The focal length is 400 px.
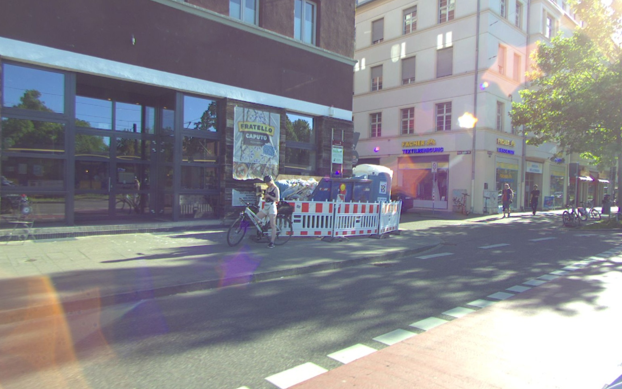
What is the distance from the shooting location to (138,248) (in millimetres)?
8334

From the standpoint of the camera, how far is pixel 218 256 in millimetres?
8014

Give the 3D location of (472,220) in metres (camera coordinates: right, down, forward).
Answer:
(7.69, 1.18, 19.59)

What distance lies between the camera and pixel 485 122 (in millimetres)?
24370

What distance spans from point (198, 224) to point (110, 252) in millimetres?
3893

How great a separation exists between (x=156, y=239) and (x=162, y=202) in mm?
3186

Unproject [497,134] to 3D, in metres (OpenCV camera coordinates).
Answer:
(11.36, -3.51, 25.18)

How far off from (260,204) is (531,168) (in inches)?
1017

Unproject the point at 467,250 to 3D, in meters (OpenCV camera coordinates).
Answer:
(4.07, 1.42, 10.72)

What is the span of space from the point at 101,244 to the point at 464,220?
15.9 m

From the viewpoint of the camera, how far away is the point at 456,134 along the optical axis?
25.7 meters

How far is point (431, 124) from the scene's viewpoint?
88.4 feet

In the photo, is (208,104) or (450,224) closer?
(208,104)

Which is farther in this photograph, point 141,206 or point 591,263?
point 141,206

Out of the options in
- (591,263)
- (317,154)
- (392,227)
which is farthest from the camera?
(317,154)

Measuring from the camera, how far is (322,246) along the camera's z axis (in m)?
9.70

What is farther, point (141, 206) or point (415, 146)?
point (415, 146)

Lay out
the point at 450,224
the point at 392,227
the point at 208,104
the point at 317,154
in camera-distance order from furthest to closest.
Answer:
the point at 450,224 > the point at 317,154 > the point at 392,227 > the point at 208,104

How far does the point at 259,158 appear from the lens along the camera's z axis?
1303cm

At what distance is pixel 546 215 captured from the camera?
2300 cm

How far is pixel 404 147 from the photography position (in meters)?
28.3

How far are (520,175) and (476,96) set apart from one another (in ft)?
21.8

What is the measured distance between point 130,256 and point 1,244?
116 inches
